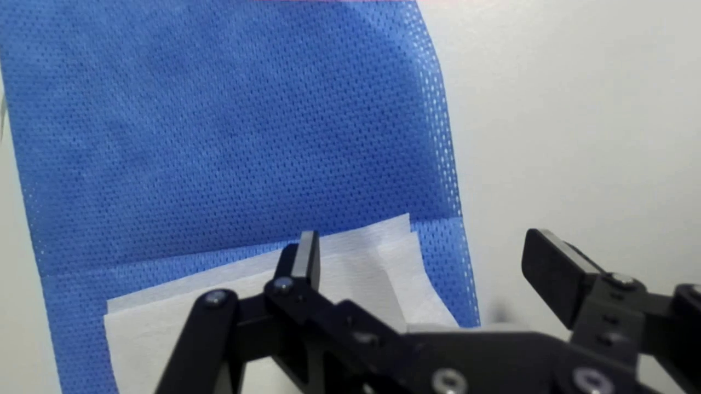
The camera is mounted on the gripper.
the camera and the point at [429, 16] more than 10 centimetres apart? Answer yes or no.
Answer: Yes
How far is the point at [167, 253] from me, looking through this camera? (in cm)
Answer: 23.7 centimetres
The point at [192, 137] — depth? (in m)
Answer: 0.229 metres
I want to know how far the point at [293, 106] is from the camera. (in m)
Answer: 0.214 metres
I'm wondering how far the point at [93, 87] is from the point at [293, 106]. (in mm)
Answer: 136 millimetres
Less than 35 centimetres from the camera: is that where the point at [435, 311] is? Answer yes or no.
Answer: Yes
